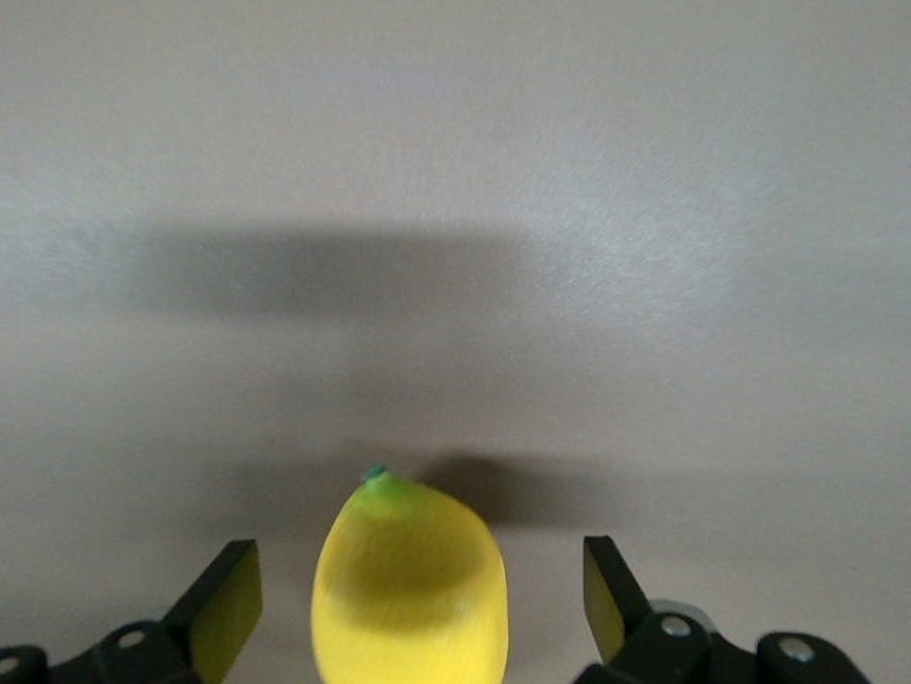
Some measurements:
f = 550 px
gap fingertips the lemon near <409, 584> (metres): 0.015
